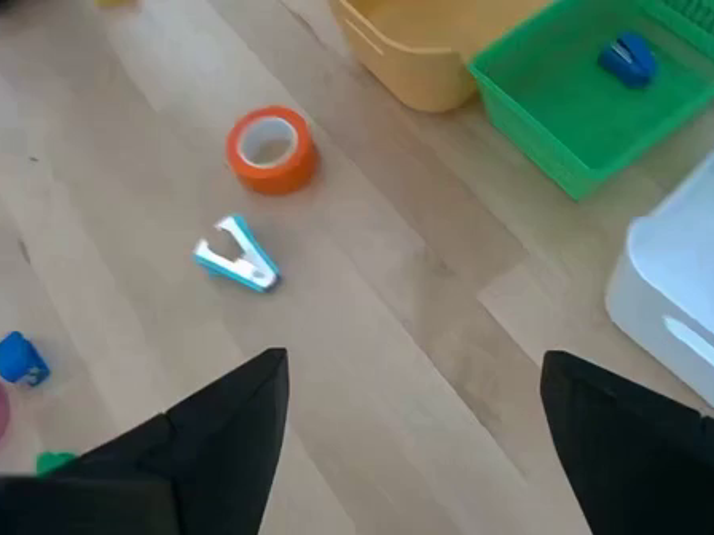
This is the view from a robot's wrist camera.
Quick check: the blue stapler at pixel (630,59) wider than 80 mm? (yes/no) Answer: No.
